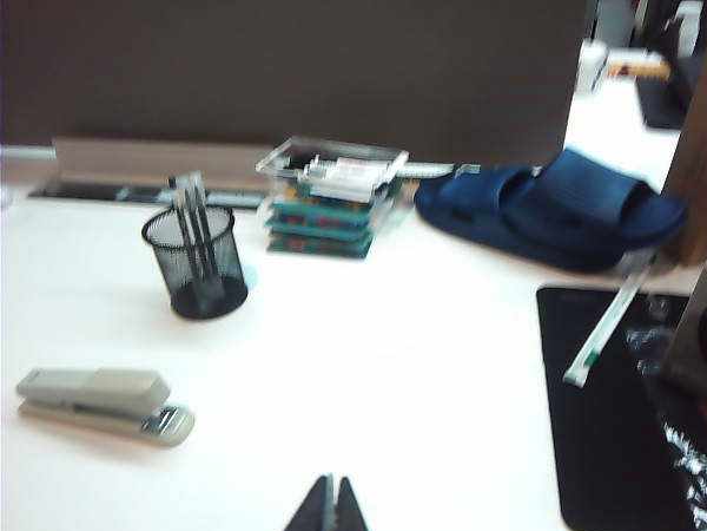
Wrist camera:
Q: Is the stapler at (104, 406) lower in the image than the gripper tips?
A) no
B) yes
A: A)
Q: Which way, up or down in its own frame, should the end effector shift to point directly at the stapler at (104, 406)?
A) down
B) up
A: A)
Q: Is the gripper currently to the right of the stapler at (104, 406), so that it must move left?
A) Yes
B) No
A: A)
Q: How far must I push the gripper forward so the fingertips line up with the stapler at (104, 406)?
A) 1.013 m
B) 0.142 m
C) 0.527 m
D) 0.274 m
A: D)
